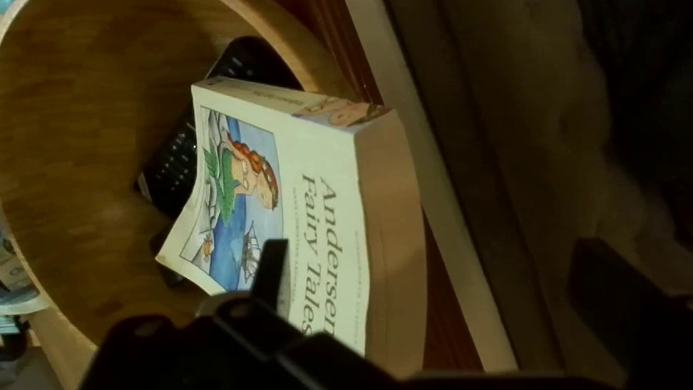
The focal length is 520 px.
(1) How far away does pixel (525, 232) sit from the point where this was shot, in cm? Round it. Spell it out.
Solution: Seventy-three centimetres
(2) Tell me if pixel (214, 363) is farther away than pixel (485, 349).
Solution: No
(3) Looking from the camera, how much further away is pixel (624, 212) than pixel (553, 39), in cm? Round it. Spell it out.
Solution: Eleven centimetres
(4) Does pixel (89, 16) lie beyond 45 centimetres of the camera?
Solution: No
(5) How far does pixel (624, 212) sit from pixel (553, 39), in cm? Round it. Spell it out.
Solution: Thirty centimetres
(6) What depth does the camera see pixel (242, 299) at, in cm? Round it. Spell it out.
Solution: Twelve centimetres
